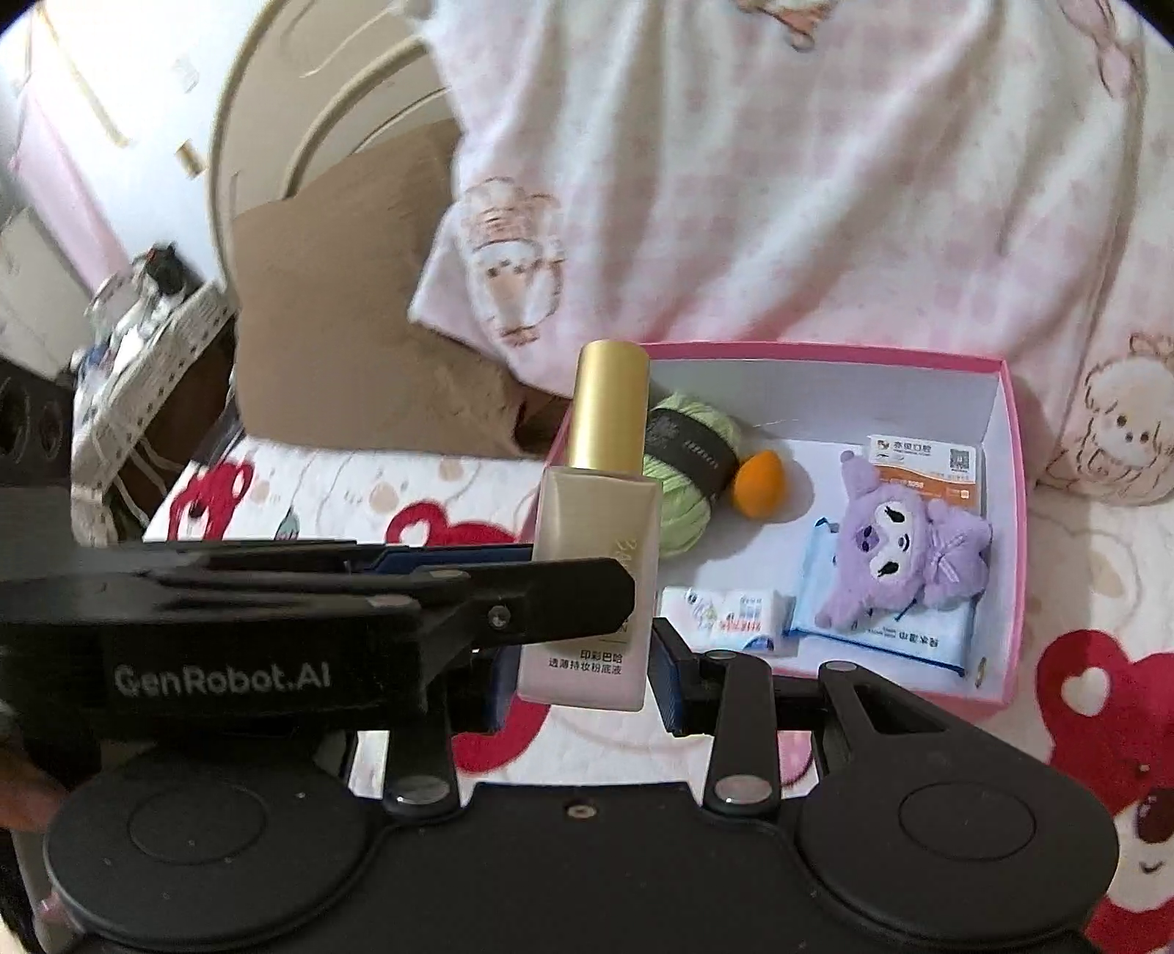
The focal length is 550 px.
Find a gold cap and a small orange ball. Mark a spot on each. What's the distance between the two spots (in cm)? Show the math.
Gold cap: pixel (609, 412), depth ~ 15.1 cm
Small orange ball: pixel (760, 481), depth ~ 36.1 cm
Offset across the image ~ 11.6 cm
Depth offset = 36.1 - 15.1 = 21.0 cm
Distance = sqrt(offset across the image**2 + depth offset**2) = sqrt(11.6**2 + 21.0**2) = 24.0 cm
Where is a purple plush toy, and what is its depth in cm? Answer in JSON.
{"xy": [899, 544], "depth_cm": 27.9}
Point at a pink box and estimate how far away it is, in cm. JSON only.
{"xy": [808, 402], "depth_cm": 35.4}
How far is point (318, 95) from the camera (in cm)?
46.3
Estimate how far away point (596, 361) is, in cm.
15.4
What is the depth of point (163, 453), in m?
1.13
